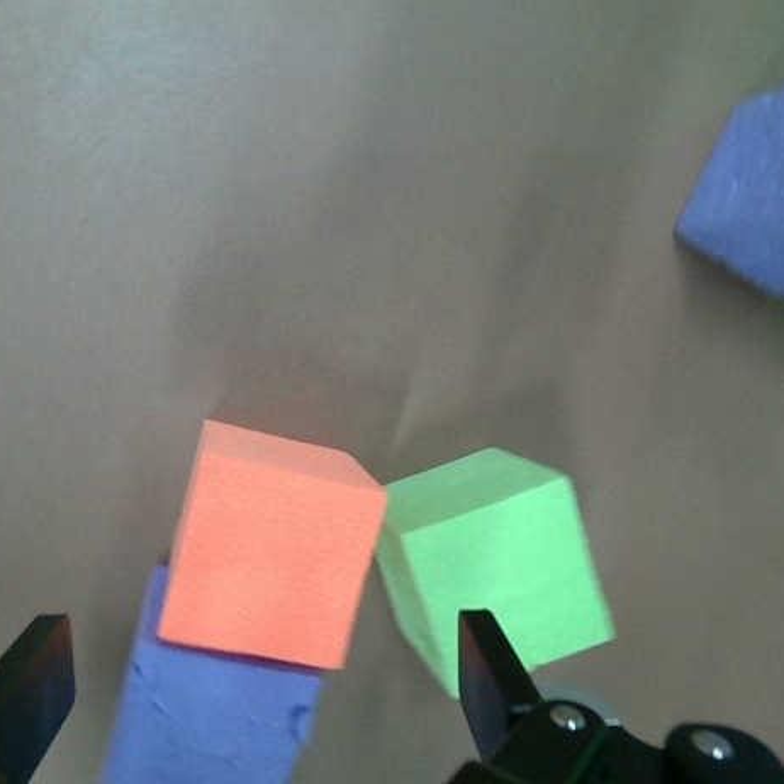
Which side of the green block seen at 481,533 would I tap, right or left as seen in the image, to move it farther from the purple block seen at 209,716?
left

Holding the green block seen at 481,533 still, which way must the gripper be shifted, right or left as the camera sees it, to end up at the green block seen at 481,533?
right

